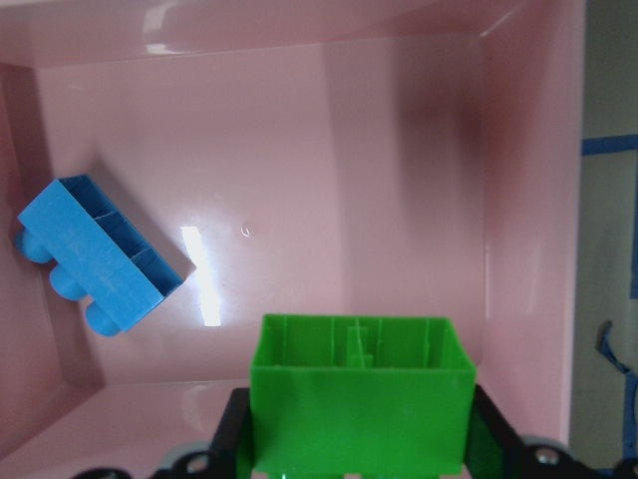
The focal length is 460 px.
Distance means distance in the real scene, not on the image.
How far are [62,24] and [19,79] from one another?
10.1 centimetres

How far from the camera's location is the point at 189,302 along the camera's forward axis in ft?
1.04

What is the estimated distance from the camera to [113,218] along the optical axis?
0.30 meters

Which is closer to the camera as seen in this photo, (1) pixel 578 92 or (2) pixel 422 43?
(1) pixel 578 92

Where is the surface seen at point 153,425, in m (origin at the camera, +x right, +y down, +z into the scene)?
(-0.106, 0.117, 0.291)

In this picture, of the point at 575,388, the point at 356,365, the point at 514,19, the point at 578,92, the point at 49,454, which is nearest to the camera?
the point at 356,365

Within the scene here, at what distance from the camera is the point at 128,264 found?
0.28 meters

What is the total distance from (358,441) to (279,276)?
0.606ft

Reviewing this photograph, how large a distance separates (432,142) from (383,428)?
0.655 ft

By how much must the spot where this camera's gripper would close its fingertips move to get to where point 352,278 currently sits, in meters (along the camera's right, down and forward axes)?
(0.009, -0.031, 0.148)

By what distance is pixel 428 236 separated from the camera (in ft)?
0.99

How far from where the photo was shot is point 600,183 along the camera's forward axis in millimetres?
292

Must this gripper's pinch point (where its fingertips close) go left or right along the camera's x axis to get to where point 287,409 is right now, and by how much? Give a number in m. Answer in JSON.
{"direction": "left", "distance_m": 0.021}

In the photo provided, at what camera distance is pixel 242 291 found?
1.030ft

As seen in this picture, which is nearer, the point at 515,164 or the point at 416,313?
the point at 515,164

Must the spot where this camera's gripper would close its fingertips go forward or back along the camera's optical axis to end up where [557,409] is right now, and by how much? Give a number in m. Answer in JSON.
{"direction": "forward", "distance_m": 0.056}

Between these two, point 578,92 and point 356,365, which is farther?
point 578,92

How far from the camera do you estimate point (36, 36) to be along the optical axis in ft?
0.76

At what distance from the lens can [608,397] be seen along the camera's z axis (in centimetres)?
32.4

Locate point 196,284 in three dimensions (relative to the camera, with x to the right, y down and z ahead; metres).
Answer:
(-0.084, 0.031, 0.314)

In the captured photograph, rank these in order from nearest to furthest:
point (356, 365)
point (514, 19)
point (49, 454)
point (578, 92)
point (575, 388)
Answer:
1. point (356, 365)
2. point (578, 92)
3. point (514, 19)
4. point (49, 454)
5. point (575, 388)

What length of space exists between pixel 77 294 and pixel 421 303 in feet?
0.72

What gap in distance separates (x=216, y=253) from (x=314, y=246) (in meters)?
0.07

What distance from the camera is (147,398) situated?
0.32 meters

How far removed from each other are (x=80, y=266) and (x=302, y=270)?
0.14 metres

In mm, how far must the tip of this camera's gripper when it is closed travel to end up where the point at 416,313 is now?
161

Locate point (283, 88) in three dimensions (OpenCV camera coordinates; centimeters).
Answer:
(-2.3, -9.3, 28.4)
